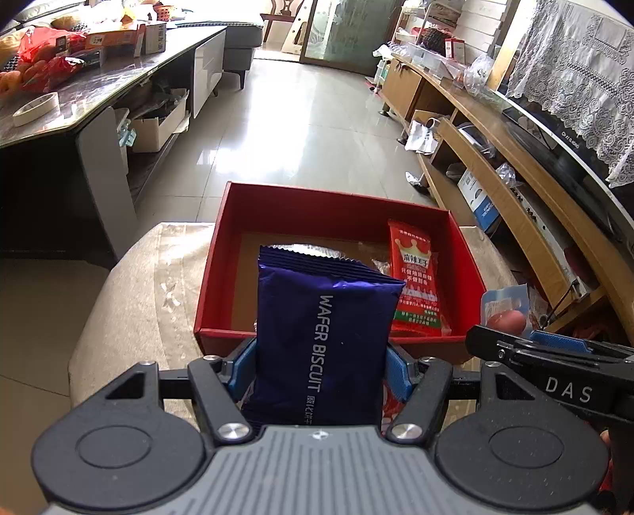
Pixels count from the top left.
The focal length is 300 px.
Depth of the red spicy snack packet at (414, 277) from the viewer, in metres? Approximately 0.296 metres.
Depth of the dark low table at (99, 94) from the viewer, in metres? Approximately 0.294 metres.
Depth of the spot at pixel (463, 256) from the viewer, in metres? Approximately 0.317 metres.
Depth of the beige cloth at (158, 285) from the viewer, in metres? Approximately 0.280 metres.
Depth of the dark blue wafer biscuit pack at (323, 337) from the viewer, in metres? Approximately 0.134 metres.
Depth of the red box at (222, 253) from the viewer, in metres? Approximately 0.276 metres.
